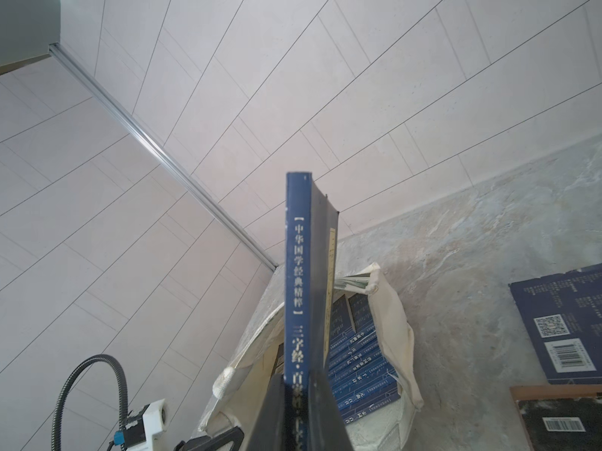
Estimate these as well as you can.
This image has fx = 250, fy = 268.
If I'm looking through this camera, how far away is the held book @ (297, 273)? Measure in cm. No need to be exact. About 8 cm from the camera.
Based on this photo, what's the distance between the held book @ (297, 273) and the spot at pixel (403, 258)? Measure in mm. ~524 mm
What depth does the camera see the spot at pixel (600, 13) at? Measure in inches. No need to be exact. It's 16 in away.
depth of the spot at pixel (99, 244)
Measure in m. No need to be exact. The depth is 0.69 m.
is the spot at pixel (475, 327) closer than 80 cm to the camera Yes.
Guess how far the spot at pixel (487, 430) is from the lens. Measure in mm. The depth is 278 mm.
